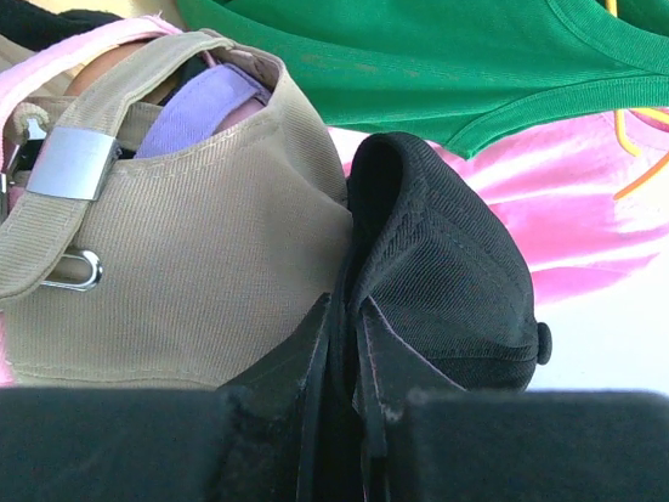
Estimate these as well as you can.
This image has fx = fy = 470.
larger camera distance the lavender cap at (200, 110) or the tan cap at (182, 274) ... The lavender cap.
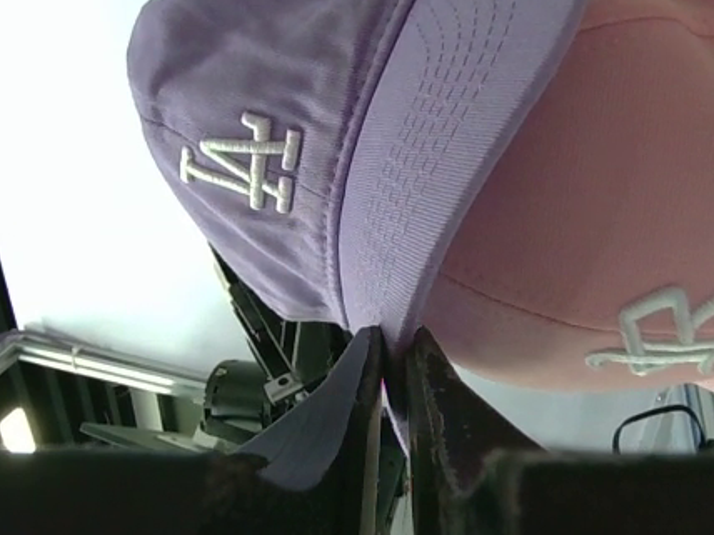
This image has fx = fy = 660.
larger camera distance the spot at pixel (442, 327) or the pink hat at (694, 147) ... The spot at pixel (442, 327).
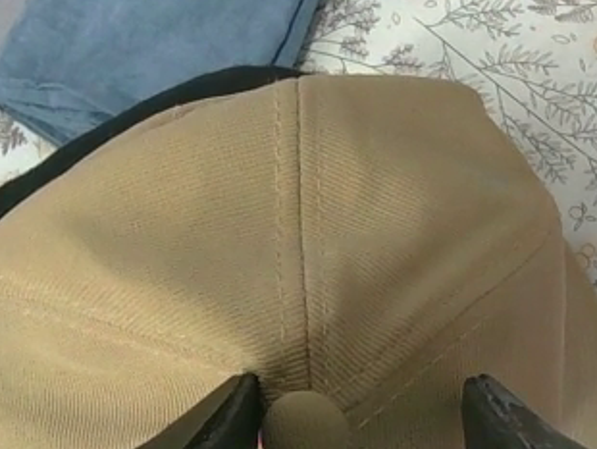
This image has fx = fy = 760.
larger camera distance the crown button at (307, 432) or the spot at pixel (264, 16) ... The spot at pixel (264, 16).
